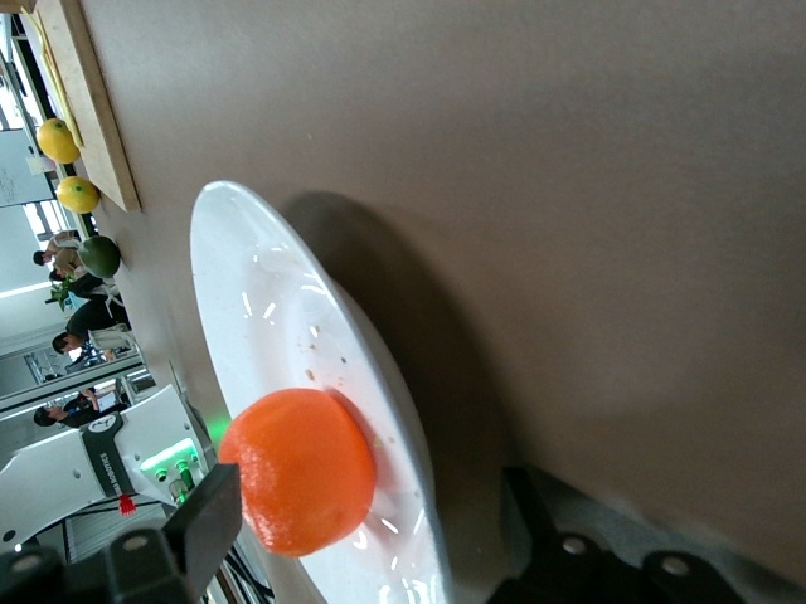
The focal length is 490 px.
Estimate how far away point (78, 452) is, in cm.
68.6
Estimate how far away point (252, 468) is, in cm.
19.4
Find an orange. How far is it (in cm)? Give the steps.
Pixel: (297, 447)
Opposite edges: (264, 398), (335, 540)
Size in the image = √((335 − 264)² + (540 − 398)²) = 159 px
Physical size ≈ 6.7 cm
Depth = focal length × physical size ÷ size in the image = 490 × 6.7 ÷ 159 = 20.6 cm
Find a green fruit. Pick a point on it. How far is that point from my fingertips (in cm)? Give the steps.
Where the fingertips would meet: pixel (374, 481), depth ≈ 16.4 cm
Green fruit: pixel (98, 252), depth ≈ 91.7 cm
Ahead = object depth − fingertip depth = 91.7 − 16.4 = 75.3 cm
Right of the fingertips ≈ -57.2 cm
Down from the fingertips ≈ -15.8 cm
Total distance = √(ahead² + right² + down²) = √(75.3² + (-57.2)² + (-15.8)²) = 95.9 cm
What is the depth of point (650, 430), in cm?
10.6
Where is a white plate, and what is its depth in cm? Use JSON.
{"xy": [281, 324], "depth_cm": 24.9}
